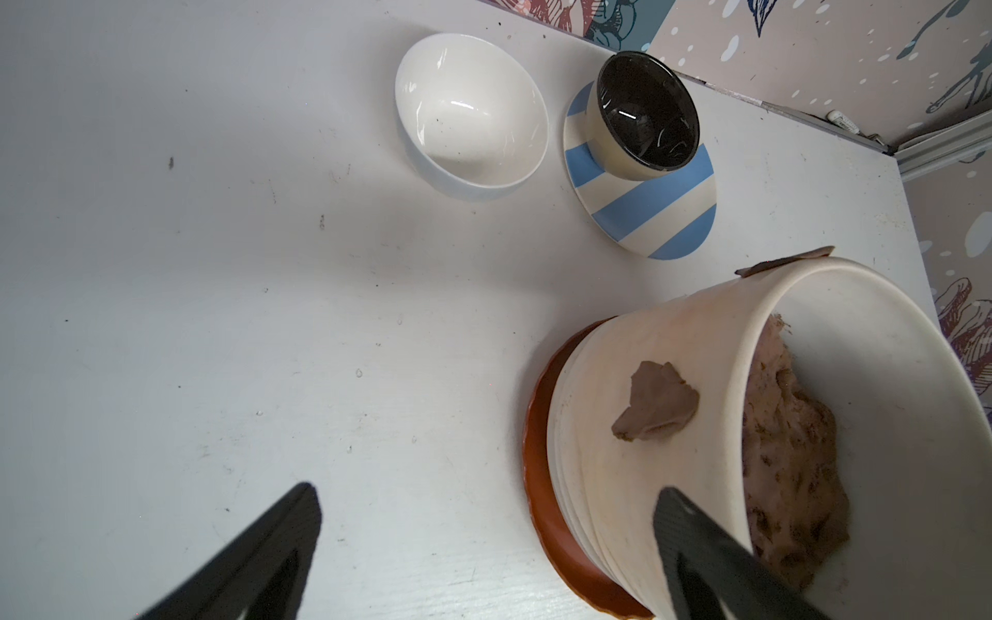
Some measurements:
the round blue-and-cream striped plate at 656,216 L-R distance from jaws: 18 centimeters to the right
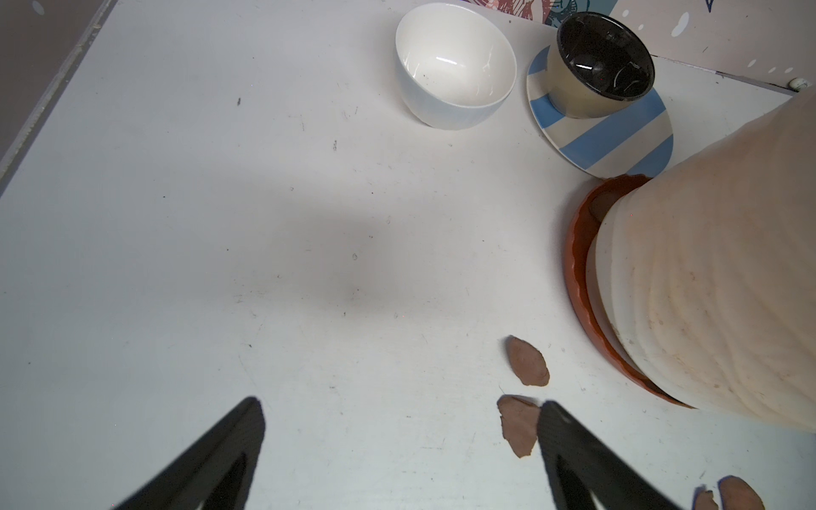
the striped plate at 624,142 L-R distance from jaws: 27 centimeters to the right
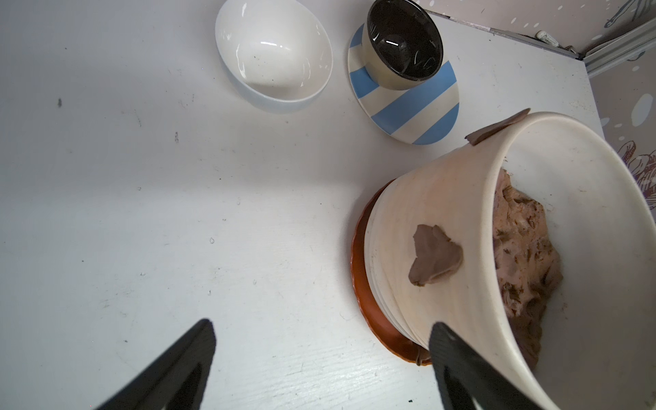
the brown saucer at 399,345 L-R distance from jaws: 9 centimeters to the right
